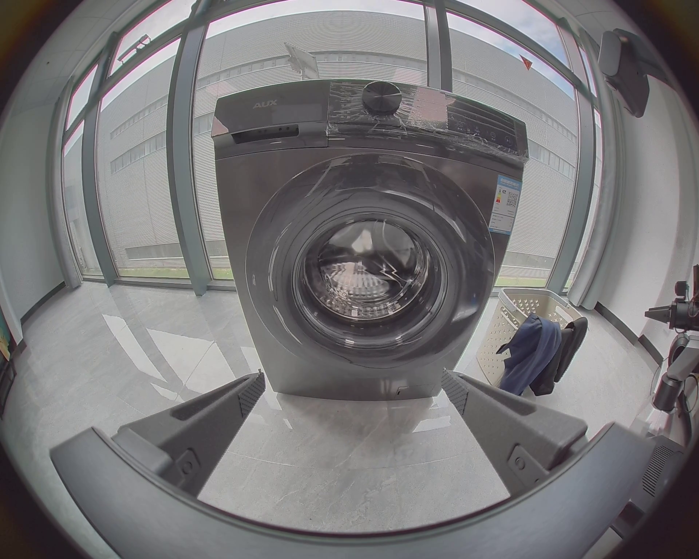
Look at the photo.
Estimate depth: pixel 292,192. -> ~0.261 meters
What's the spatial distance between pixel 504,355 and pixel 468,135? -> ~0.710 meters
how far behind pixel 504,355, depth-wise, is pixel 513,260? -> ~0.644 meters
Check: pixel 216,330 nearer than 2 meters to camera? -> Yes
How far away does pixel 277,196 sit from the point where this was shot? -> ~0.263 meters
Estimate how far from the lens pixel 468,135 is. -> ~0.226 meters
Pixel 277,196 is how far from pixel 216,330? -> ~0.917 meters
